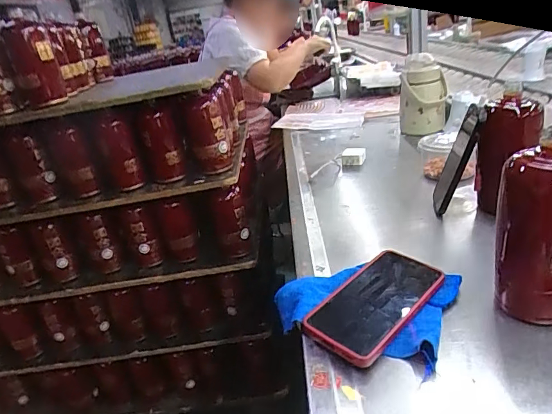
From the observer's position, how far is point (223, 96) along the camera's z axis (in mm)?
1042

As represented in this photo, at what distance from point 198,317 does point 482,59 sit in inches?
81.84

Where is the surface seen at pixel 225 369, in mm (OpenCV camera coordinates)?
(-137, 439, 1174)

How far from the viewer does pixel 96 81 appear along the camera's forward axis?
1155 mm

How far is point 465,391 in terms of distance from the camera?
37.8 cm

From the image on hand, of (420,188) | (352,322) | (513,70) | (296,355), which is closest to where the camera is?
(352,322)

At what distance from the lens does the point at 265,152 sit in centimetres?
176.4

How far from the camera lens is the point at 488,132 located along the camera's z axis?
0.66m

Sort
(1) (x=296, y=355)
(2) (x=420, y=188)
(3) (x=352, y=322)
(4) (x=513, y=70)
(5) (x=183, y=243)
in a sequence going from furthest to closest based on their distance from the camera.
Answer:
(4) (x=513, y=70) > (1) (x=296, y=355) > (5) (x=183, y=243) > (2) (x=420, y=188) > (3) (x=352, y=322)

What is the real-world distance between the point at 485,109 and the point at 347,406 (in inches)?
19.60

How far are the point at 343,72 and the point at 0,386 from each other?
1.92 m

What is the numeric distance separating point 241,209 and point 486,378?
2.153 feet

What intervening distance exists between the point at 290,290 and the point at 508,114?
1.379 ft

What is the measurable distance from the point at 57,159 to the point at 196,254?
370 millimetres

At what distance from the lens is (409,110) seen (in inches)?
47.18

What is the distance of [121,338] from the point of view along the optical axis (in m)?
1.12

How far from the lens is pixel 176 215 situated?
1005 millimetres

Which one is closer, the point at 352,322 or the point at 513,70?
the point at 352,322

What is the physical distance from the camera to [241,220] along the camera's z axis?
0.98 metres

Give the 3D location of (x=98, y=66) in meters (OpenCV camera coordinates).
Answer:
(-0.487, -0.386, 1.197)

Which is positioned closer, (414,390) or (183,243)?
(414,390)

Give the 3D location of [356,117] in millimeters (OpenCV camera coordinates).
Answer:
(257, -285, 1395)

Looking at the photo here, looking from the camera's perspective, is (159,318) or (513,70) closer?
(159,318)
